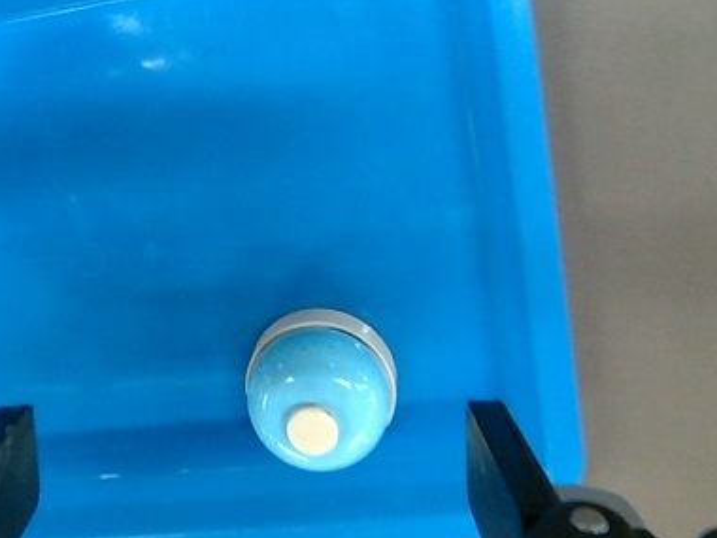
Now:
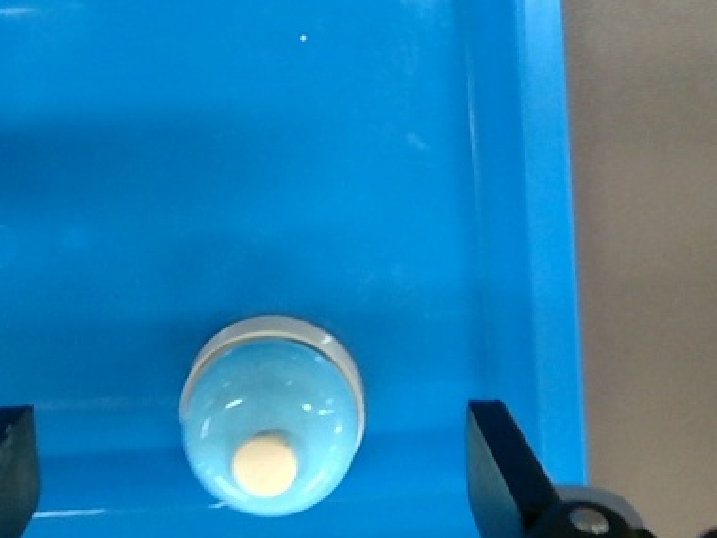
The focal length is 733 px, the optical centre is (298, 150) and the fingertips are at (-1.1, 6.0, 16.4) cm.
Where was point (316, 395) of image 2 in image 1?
[353, 373]
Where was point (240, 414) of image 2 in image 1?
[292, 389]
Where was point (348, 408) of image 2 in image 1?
[380, 383]
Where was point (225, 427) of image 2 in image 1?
[280, 400]
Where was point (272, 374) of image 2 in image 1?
[317, 357]
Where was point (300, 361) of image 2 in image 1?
[340, 346]
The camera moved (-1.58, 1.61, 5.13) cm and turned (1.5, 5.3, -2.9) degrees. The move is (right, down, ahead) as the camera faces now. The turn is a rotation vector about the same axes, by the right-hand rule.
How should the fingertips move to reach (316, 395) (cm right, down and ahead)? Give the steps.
In image 1: (353, 373)
Lens distortion: small
Without the rotation = (353, 373) rotated by (-1.5, -5.3, 2.9) degrees = (273, 394)
Shift in x = 273 − 316 = -43 px
Pixels from centre = 273 − 298 = -25 px
Depth = (focal length × move right − pixels from centre × move ahead) ÷ shift = (733 × (-1.58) − (-25) × 5.13) ÷ (-43) = (-1158.14 − (-128.25)) ÷ (-43) = -1029.89 ÷ (-43) = 24.0 cm
Right of the camera = (x − centre x) × depth ÷ focal length = (316 − 298) × 24.0 ÷ 733 = 0.6 cm
Down from the camera = (y − centre y) × depth ÷ focal length = (395 − 150) × 24.0 ÷ 733 = 8.0 cm
Offset = (right, down, depth) − fingertips = (0.6, 8.0, 24.0) − (-1.1, 6.0, 16.4) = (1.7, 2.0, 7.6) cm
Between the fingers? no
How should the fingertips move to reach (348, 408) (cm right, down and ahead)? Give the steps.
In image 1: (380, 383)
Lens distortion: small
Without the rotation = (380, 383) rotated by (-1.5, -5.3, 2.9) degrees = (300, 405)
Shift in x = 300 − 348 = -48 px
Pixels from centre = 300 − 298 = 2 px
Depth = (focal length × move right − pixels from centre × move ahead) ÷ shift = (733 × (-1.58) − 2 × 5.13) ÷ (-48) = (-1158.14 − 10.26) ÷ (-48) = -1168.4 ÷ (-48) = 24.3 cm
Right of the camera = (x − centre x) × depth ÷ focal length = (348 − 298) × 24.3 ÷ 733 = 1.7 cm
Down from the camera = (y − centre y) × depth ÷ focal length = (408 − 150) × 24.3 ÷ 733 = 8.6 cm
Offset = (right, down, depth) − fingertips = (1.7, 8.6, 24.3) − (-1.1, 6.0, 16.4) = (2.8, 2.6, 7.9) cm
Between the fingers? no
